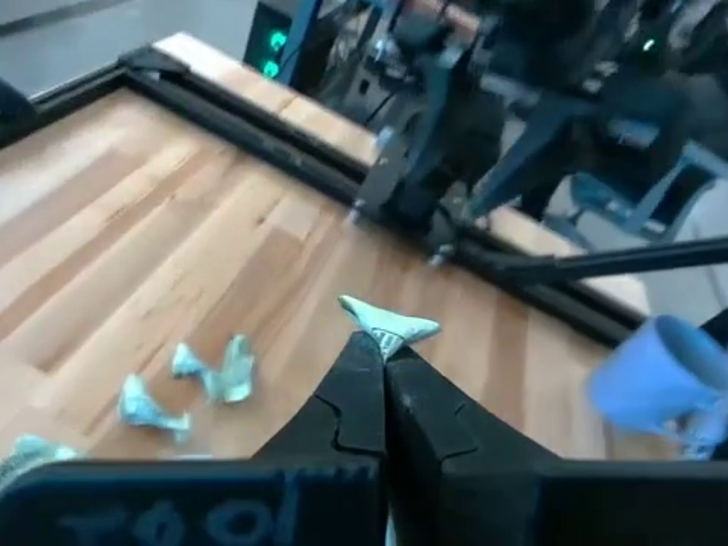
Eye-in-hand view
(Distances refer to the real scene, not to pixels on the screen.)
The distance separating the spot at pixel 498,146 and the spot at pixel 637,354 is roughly 241 millimetres.
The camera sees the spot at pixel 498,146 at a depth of 478 millimetres.
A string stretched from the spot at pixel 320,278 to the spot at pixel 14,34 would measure 2306 millimetres.
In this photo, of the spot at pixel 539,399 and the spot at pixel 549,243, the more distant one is the spot at pixel 549,243.
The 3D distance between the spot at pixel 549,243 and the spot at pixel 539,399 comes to 287 millimetres.
